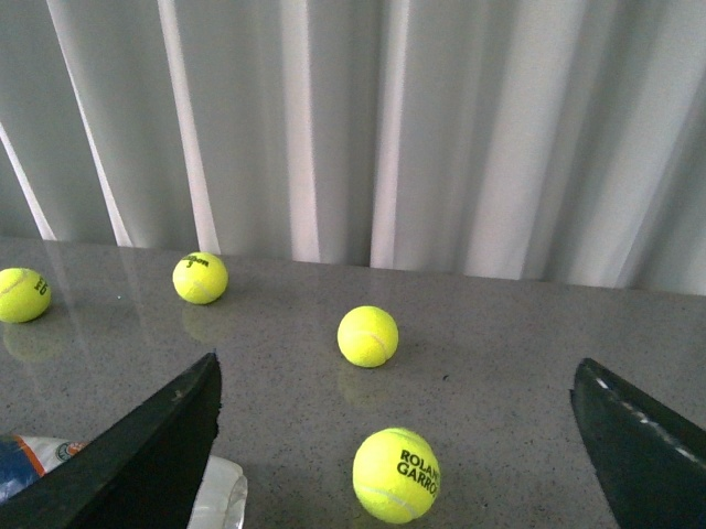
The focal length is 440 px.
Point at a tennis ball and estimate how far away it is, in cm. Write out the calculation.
Pixel: (395, 465)
Edge pixels: (353, 475), (439, 475)
Apparent size = 439 - 353 = 86 px
Real size ≈ 6.4 cm
Distance from the camera = focal length * real size / apparent size = 440 * 6.4 / 86 = 32.7 cm
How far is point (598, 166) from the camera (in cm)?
61.5
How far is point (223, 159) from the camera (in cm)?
63.0
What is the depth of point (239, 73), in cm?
58.3
